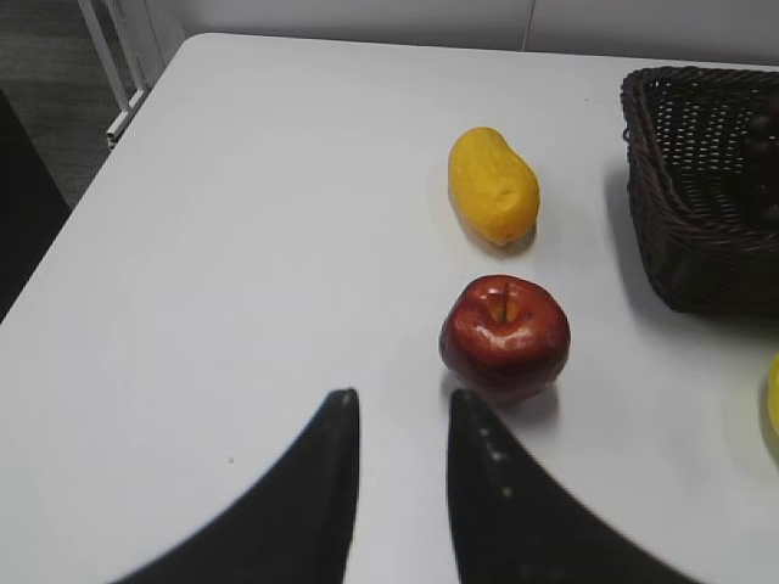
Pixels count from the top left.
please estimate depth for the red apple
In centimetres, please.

31.9

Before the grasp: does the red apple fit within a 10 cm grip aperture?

yes

